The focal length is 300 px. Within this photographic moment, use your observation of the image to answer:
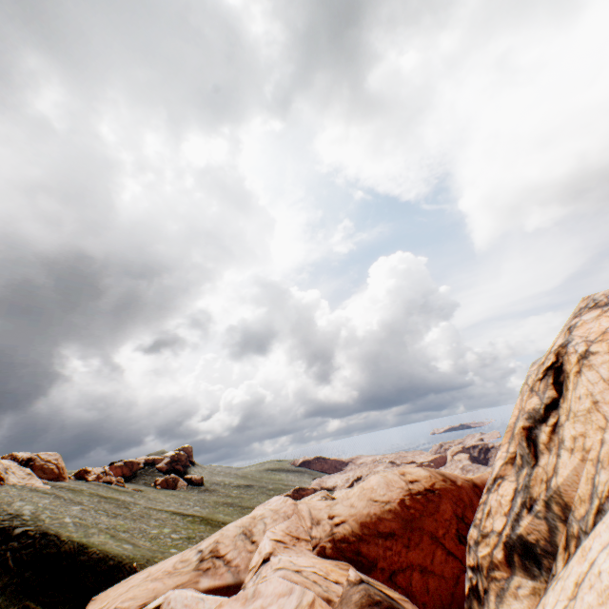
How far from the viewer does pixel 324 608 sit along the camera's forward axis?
24.3ft

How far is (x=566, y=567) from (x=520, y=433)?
4.12m

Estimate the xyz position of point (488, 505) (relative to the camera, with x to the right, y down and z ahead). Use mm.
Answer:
(7166, 7833, 11852)

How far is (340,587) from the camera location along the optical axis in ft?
42.0

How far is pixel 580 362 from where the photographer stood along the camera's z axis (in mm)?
9641

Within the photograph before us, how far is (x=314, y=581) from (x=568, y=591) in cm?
929

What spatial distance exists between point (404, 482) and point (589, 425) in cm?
1239

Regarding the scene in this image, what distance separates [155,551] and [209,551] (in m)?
18.6

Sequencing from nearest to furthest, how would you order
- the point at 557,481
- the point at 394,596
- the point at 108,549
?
1. the point at 557,481
2. the point at 394,596
3. the point at 108,549

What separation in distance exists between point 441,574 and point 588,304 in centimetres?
1436

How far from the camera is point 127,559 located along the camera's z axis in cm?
2584

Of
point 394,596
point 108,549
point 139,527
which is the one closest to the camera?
point 394,596

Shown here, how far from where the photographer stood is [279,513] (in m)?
19.3

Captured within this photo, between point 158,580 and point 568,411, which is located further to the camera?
point 158,580

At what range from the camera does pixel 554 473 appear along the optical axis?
9.36 m

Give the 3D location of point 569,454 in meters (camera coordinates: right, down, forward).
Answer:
(7.89, 4.46, 9.07)

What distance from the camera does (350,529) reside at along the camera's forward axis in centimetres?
1650

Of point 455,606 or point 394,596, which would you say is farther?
point 455,606

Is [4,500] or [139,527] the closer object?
[4,500]

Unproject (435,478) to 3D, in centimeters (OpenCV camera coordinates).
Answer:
(789, 1047, 1836)

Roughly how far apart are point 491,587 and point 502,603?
58 cm

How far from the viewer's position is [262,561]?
15.0 metres

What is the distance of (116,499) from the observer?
2270 inches
